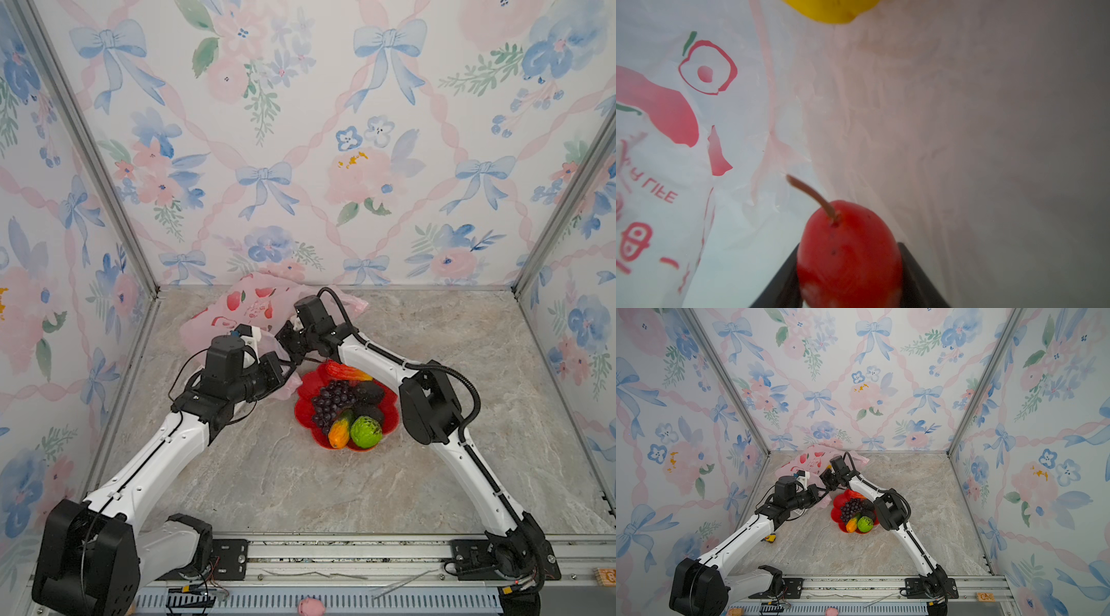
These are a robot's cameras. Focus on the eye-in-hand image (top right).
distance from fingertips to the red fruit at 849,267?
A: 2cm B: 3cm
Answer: B: 3cm
